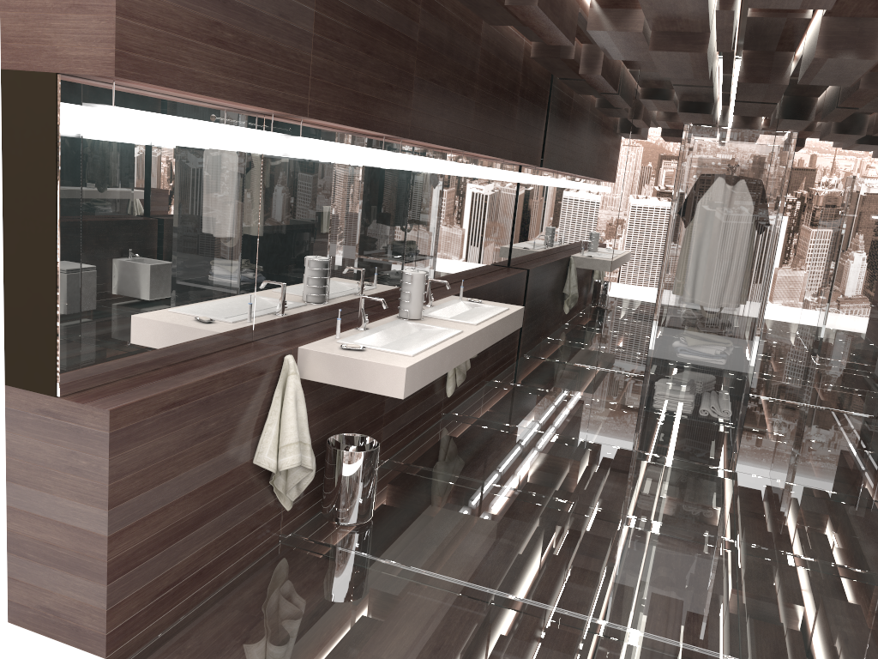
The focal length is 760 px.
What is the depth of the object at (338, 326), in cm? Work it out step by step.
Endpoints: (339, 309), (337, 339)
True span ≈ 13.4 cm
Span in pixels = √((339 − 337)² + (339 − 309)²) = 30 px
Distance = focal length × true span ÷ span in pixels = 760 × 13.4 ÷ 30 = 339.5 cm
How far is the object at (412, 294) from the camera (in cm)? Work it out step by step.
Endpoints: (415, 269), (409, 319)
True span ≈ 26.8 cm
Span in pixels = √((415 − 409)² + (319 − 269)²) = 50 px
Distance = focal length × true span ÷ span in pixels = 760 × 26.8 ÷ 50 = 407.4 cm
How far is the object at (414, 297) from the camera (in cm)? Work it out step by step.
Endpoints: (416, 268), (410, 319)
True span ≈ 27.2 cm
Span in pixels = √((416 − 410)² + (319 − 268)²) = 51 px
Distance = focal length × true span ÷ span in pixels = 760 × 27.2 ÷ 51 = 405.3 cm
